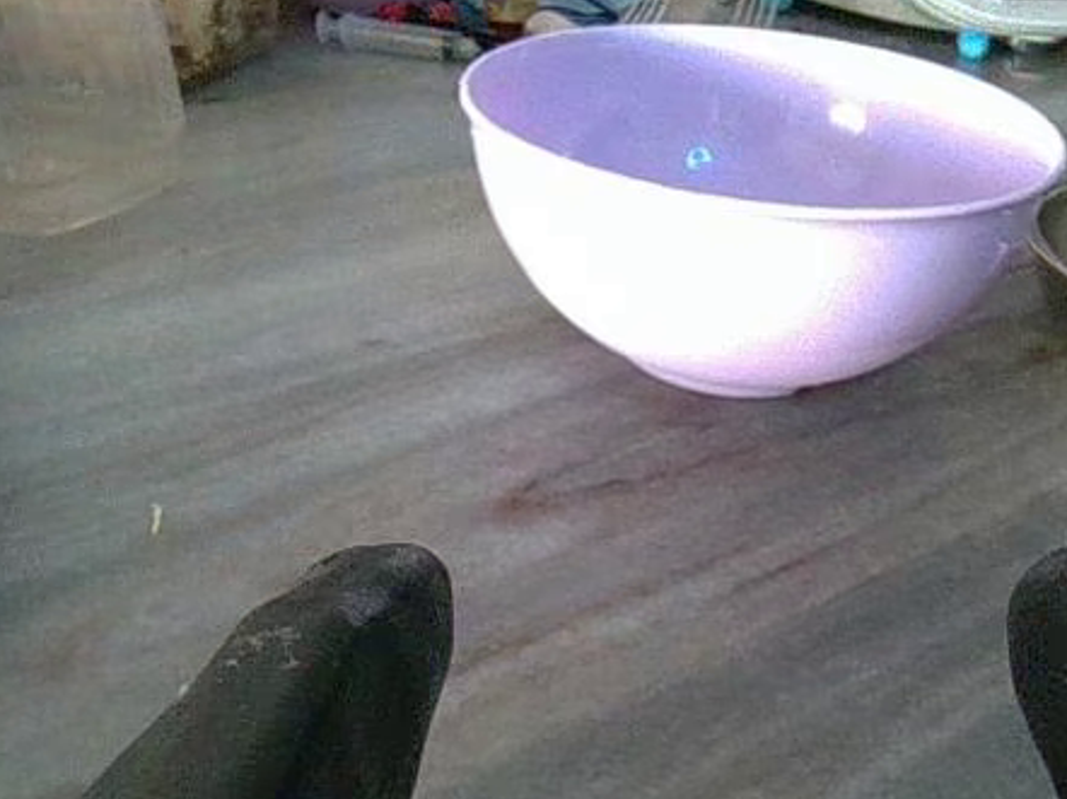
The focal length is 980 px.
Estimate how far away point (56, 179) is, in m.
0.28
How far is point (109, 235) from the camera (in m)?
0.29
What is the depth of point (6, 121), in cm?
26.3
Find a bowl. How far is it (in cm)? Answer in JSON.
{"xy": [761, 211], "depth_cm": 17.4}
